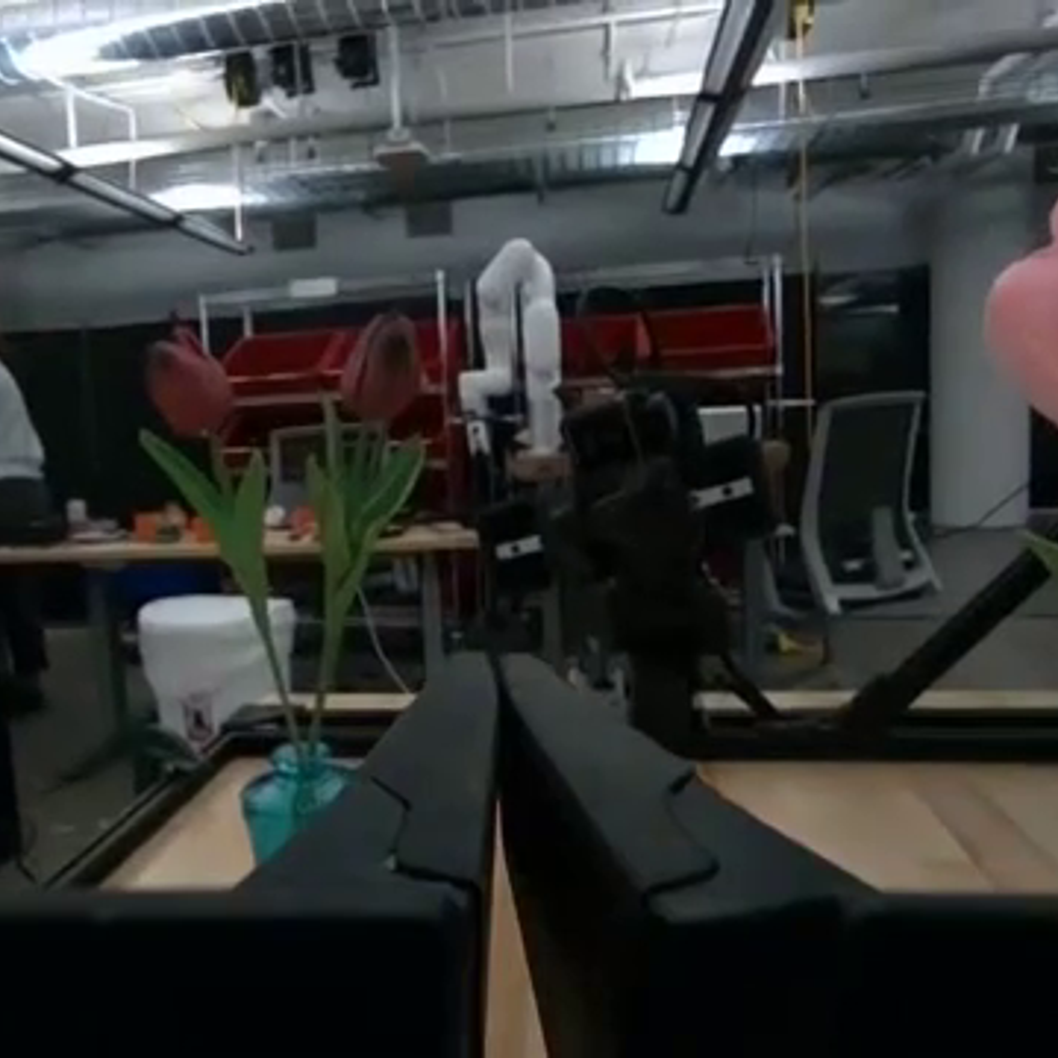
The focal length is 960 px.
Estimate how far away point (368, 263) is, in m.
5.226
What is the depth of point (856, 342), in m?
5.009
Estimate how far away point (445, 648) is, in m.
3.389
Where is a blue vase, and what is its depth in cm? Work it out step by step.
Pixel: (292, 792)
Opposite edges: (247, 826), (328, 754)
Apparent span = sqrt((328 - 247)^2 + (826 - 754)^2) = 108 px
True span ≈ 5.9 cm
Depth = focal length * true span / apparent span = 960 * 5.9 / 108 = 52.4 cm
